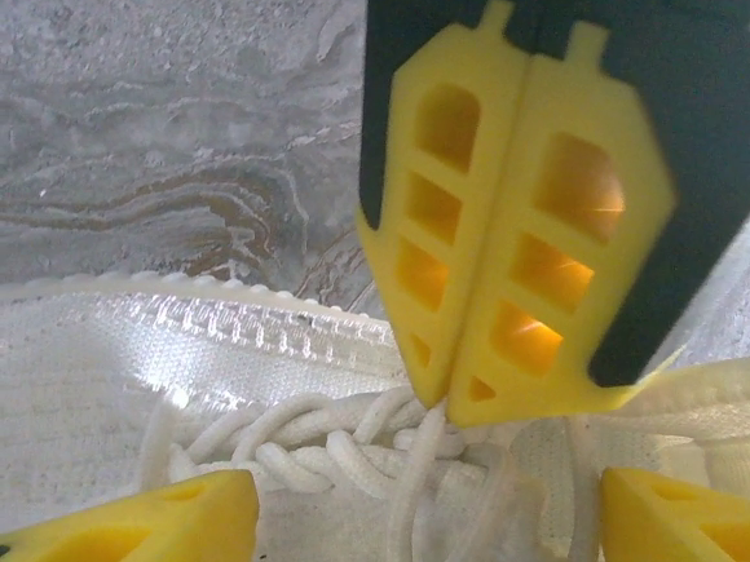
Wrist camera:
Query: Would the shoe at [145, 380] remain out of reach after the fingertips travel 6 inches straight toward it?
Options: No | Yes
Result: No
Query: Is the shoe at [145, 380] on the right-hand or left-hand side of the crossed lacing at [392, 473] in this picture?
Options: right | left
Result: left
Query: Which way, up or down in the image, would the shoe at [145, 380] have to slide to end up at the crossed lacing at [392, 473]?
Options: down | up
Result: down
